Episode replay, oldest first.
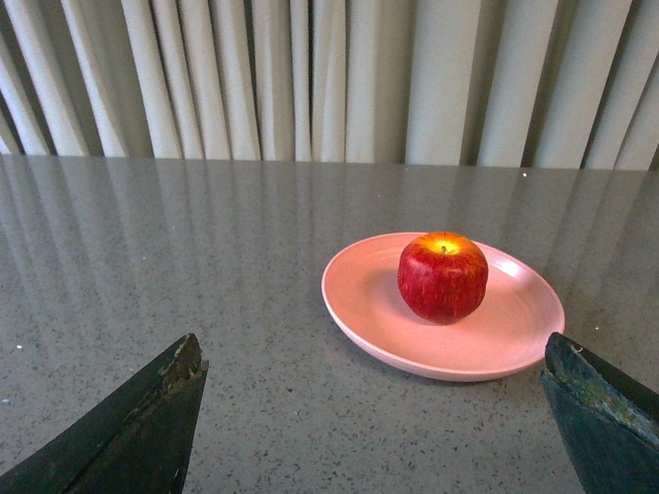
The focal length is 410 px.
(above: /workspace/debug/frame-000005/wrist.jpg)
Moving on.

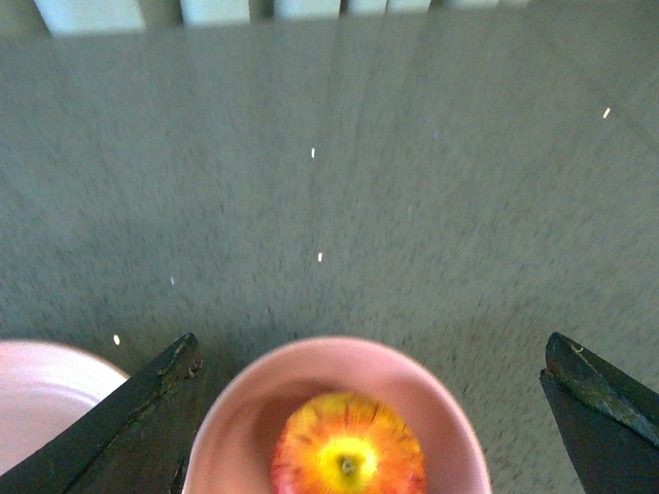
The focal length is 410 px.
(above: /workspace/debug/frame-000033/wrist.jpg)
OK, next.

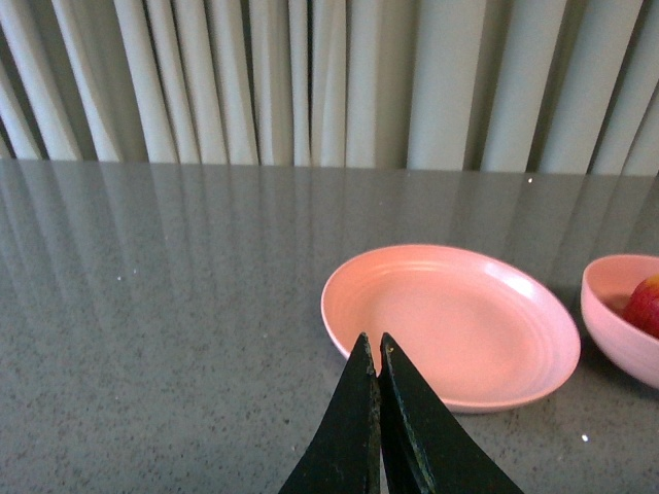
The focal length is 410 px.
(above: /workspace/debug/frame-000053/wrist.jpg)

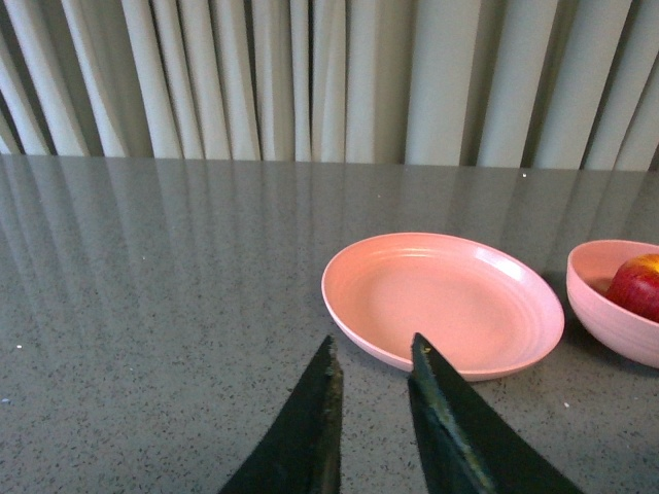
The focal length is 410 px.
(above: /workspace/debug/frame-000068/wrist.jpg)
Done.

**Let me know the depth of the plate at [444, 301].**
36.5 centimeters

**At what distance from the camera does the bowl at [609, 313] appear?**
28.1 centimeters

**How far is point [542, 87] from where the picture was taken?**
67.3 centimeters

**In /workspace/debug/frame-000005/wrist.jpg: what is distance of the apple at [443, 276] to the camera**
30.2 centimeters

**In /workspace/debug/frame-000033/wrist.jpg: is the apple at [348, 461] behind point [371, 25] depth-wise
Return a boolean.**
false

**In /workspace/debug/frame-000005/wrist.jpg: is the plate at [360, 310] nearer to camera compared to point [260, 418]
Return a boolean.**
false

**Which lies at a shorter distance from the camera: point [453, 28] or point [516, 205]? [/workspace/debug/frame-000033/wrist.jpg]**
point [516, 205]

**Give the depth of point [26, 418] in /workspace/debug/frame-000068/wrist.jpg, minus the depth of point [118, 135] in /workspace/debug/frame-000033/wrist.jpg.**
-8.0 centimeters

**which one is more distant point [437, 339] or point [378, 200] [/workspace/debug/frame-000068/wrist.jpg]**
point [378, 200]

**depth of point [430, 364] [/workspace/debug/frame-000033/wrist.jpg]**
26.1 centimeters

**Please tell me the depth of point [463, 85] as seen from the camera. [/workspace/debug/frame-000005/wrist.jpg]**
65.4 centimeters

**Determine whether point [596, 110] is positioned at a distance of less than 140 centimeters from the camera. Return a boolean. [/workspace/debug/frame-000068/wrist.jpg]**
true

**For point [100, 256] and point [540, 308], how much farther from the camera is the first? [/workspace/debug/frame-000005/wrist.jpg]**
9.8 centimeters

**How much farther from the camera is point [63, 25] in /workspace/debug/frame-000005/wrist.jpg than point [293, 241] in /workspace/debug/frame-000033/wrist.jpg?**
32.9 centimeters

